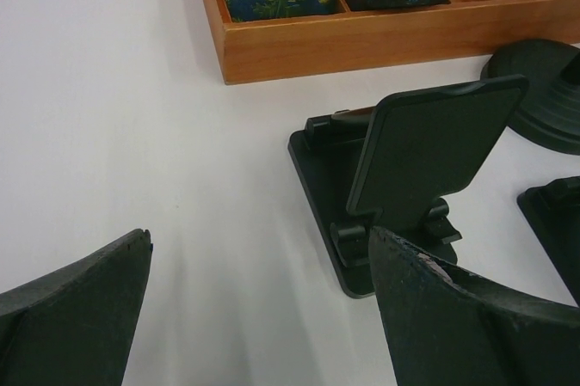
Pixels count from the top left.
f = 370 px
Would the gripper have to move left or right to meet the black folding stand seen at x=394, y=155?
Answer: right
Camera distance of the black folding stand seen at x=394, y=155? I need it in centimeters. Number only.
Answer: 15.3
